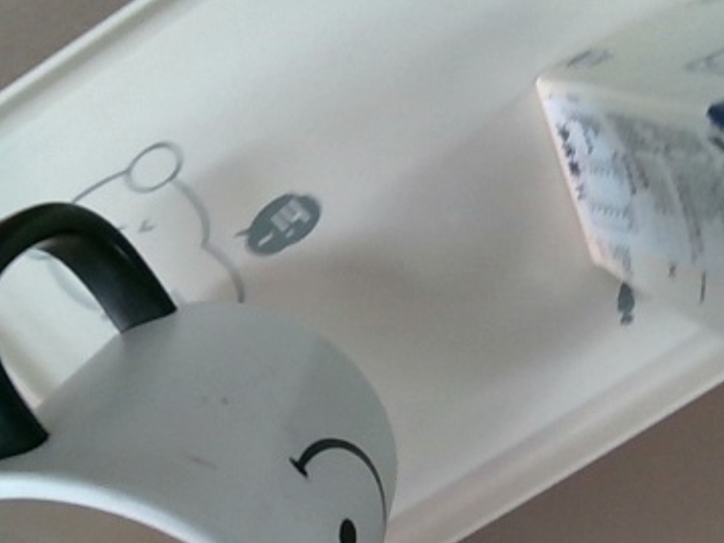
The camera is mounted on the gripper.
The camera depth at the spot at [568, 360] is 11.8 inches.
The camera depth at the spot at [696, 421] is 12.5 inches.
The camera depth at the spot at [259, 438] is 6.1 inches.
The camera depth at the spot at [389, 116] is 10.6 inches.
